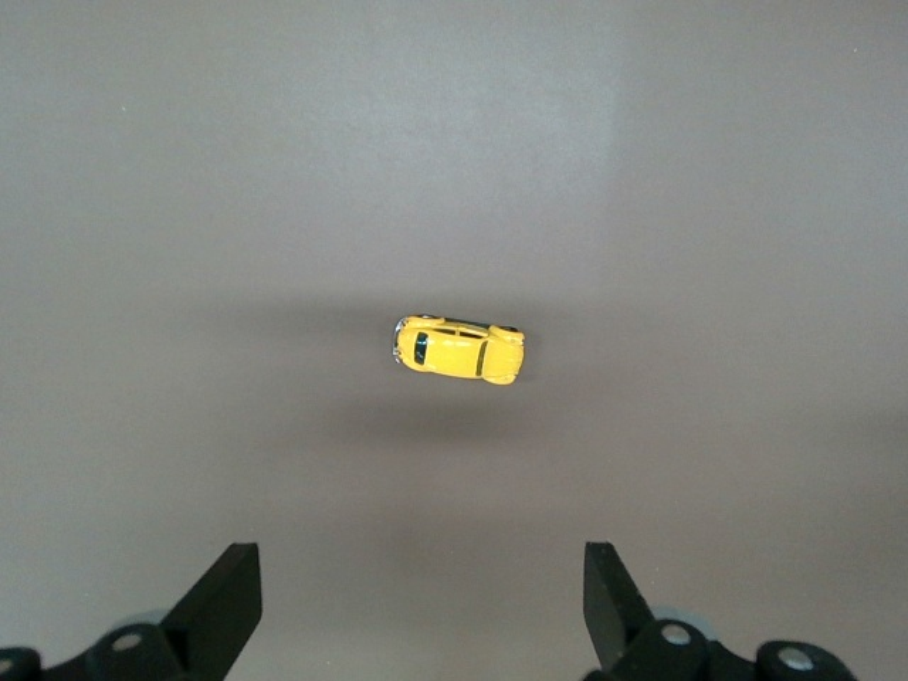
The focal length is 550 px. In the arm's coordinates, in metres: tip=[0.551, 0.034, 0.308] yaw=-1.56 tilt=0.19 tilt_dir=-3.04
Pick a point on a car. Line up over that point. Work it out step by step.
Car: pixel (457, 351)
Spot straight below the gripper: (438, 322)
Gap right in the picture ≈ 0.015 m
Gap up in the picture ≈ -0.020 m
Picture right, in the arm's axes = (cos(yaw), sin(yaw)) = (cos(-1.56), sin(-1.56)) = (0.011, -1.000)
Picture up, in the arm's axes = (-sin(yaw), cos(yaw)) = (1.000, 0.011)
Move = gap right × picture right + gap up × picture up = 0.015 × (0.011, -1.000) + (-0.020) × (1.000, 0.011) = (-0.020, -0.015) m
Goal = tip + move = (0.551, 0.034) + (-0.020, -0.015) = (0.531, 0.019) m
Distance to move = √((-0.020)² + (-0.015)²) = 0.025 m
Lined up already (within 0.02 m)? 0.025 ≥ 0.02, so no
